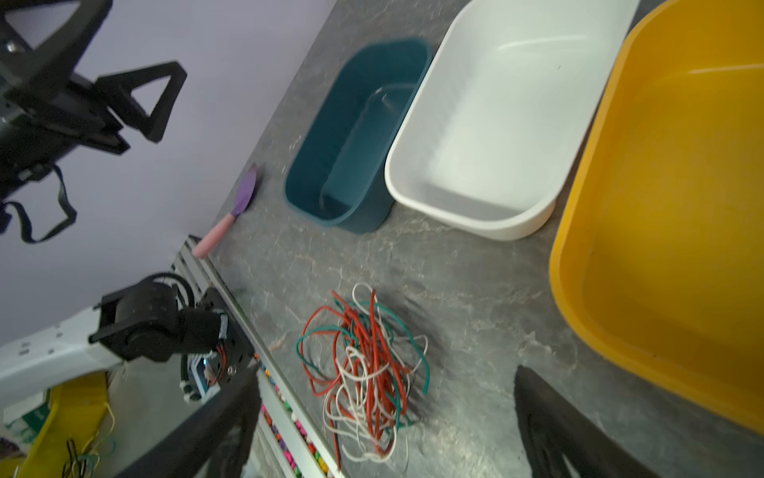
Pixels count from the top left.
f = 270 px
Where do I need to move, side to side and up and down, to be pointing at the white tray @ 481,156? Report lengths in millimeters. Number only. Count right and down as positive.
(+109, -22)
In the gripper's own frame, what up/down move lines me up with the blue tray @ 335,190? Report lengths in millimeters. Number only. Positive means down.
+47
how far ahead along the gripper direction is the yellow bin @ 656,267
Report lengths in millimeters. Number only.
95
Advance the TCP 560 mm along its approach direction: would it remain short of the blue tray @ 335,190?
Nope
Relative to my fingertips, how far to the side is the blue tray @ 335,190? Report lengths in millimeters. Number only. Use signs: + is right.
-73
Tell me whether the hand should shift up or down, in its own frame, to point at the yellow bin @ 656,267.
down
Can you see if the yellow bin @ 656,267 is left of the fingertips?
Nope
